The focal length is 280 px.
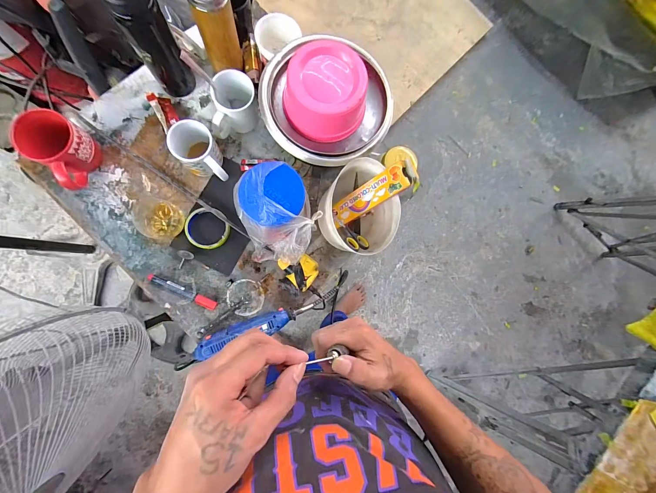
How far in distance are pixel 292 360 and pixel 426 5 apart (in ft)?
6.642

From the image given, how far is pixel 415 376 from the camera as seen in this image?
13.55 inches

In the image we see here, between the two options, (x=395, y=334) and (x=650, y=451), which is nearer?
(x=650, y=451)

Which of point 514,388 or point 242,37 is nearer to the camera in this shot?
point 242,37

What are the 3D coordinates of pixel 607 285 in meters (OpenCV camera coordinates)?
(1.633, 0.225, 1.657)

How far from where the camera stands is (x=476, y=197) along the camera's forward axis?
1566mm

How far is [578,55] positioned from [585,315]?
1.433 meters

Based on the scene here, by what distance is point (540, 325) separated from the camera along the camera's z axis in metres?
1.534

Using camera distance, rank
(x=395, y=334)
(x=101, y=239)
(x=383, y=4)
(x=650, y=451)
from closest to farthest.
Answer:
(x=101, y=239) → (x=650, y=451) → (x=395, y=334) → (x=383, y=4)

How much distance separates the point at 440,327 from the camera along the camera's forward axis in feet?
4.723

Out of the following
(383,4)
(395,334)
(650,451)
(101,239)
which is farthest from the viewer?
(383,4)

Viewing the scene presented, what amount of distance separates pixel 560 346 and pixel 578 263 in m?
0.483

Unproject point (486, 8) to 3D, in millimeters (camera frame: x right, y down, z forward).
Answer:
(976, -1459, 1741)

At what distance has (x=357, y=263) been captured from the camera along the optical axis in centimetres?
139.6

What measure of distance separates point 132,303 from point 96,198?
83.2cm

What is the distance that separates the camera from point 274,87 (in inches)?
21.67

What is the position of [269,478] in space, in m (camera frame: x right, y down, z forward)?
(-0.050, 0.196, 0.240)

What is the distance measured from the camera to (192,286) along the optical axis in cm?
60.2

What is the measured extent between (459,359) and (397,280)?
1.686 ft

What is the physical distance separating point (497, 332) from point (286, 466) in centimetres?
158.3

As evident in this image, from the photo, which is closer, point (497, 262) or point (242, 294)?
point (242, 294)

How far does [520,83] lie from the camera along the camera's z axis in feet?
5.249

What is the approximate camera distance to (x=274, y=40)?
1.978 ft
